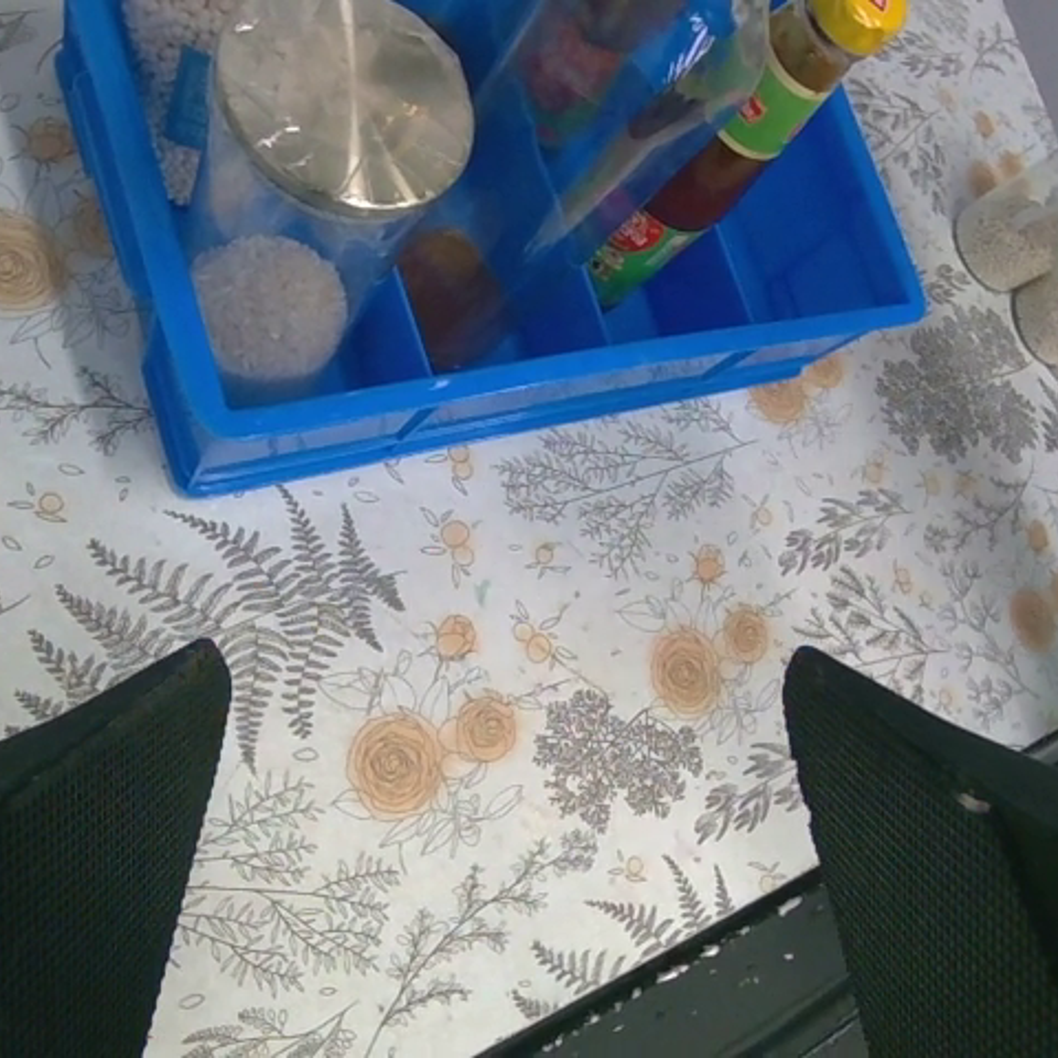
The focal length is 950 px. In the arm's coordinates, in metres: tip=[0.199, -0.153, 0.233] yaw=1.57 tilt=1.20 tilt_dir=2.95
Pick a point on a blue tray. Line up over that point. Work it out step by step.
Blue tray: pixel (794, 281)
Spot straight below the gripper: (242, 748)
Error right in the image ~ 0.260 m
Error up in the image ~ 0.249 m
Image right, in the arm's axes = (cos(yaw), sin(yaw)) = (cos(1.57), sin(1.57)) = (0.001, 1.000)
Image up, in the arm's axes = (-sin(yaw), cos(yaw)) = (-1.000, 0.001)
Move = error right * image right + error up * image up = 0.260 * (0.001, 1.000) + 0.249 * (-1.000, 0.001) = (-0.249, 0.260) m
New position = tip + move = (0.199, -0.153) + (-0.249, 0.260) = (-0.050, 0.107) m
Distance to move = sqrt((-0.249)**2 + 0.260**2) = 0.360 m
Lined up before the move (within 0.02 m)? 0.360 >= 0.02, so no
